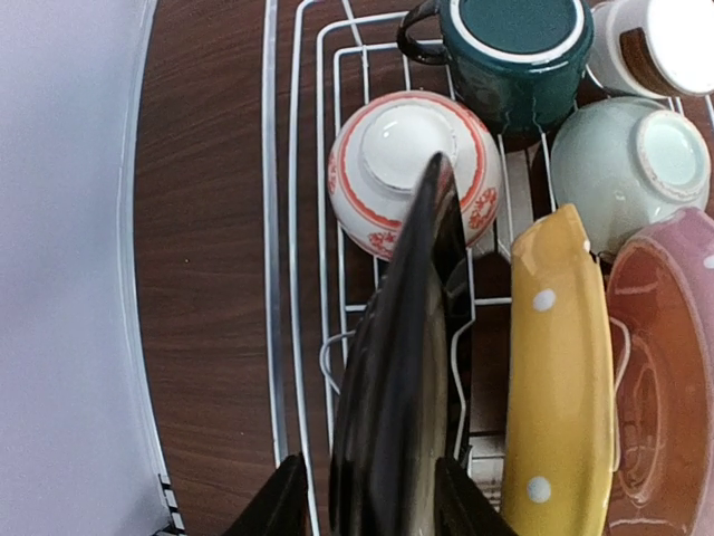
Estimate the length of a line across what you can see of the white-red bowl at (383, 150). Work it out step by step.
True span: about 10.0 cm
Opposite edges: (328, 187), (499, 157)
Apparent span = sqrt((499 - 328)^2 + (187 - 157)^2) = 174 px
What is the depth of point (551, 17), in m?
0.14
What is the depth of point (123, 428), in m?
0.31
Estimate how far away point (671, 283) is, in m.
0.11
